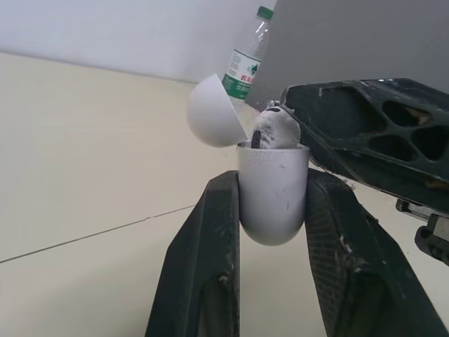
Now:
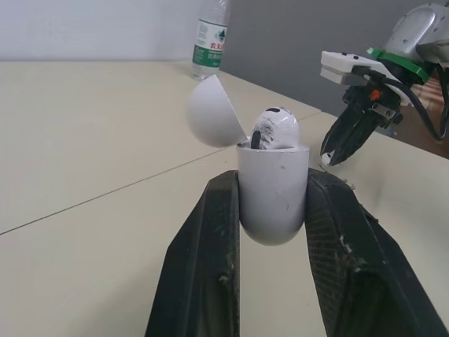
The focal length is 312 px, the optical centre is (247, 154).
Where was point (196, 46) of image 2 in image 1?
[226, 75]
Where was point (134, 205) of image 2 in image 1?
[149, 243]
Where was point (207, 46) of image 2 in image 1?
[237, 77]
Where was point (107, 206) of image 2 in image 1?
[121, 240]
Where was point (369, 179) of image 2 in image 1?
hidden
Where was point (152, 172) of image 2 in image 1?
[171, 206]
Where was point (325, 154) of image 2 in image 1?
hidden
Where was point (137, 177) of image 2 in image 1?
[155, 209]
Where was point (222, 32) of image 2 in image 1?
[255, 67]
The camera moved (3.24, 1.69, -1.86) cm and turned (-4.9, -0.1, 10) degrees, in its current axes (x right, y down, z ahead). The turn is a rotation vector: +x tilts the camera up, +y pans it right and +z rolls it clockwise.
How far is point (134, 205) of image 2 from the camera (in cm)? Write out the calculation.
Same point in image 1: (149, 243)
Lens distortion: small
Corrected for the turn = (149, 243) rotated by (4.9, 0.1, -10) degrees = (166, 230)
Parallax in x = 166 − 134 = 32 px
Pixels from centre = 166 − 247 = -81 px
Depth = (focal length × move right − pixels from centre × move ahead) ÷ parallax = (312 × 3.24 − (-81) × (-1.86)) ÷ 32 = (1010.88 − 150.66) ÷ 32 = 860.22 ÷ 32 = 26.9 cm
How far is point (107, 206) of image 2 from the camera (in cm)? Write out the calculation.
Same point in image 1: (121, 240)
Lens distortion: small
Corrected for the turn = (121, 240) rotated by (4.9, 0.1, -10) degrees = (139, 232)
Parallax in x = 139 − 107 = 32 px
Pixels from centre = 139 − 247 = -108 px
Depth = (focal length × move right − pixels from centre × move ahead) ÷ parallax = (312 × 3.24 − (-108) × (-1.86)) ÷ 32 = (1010.88 − 200.88) ÷ 32 = 810 ÷ 32 = 25.3 cm
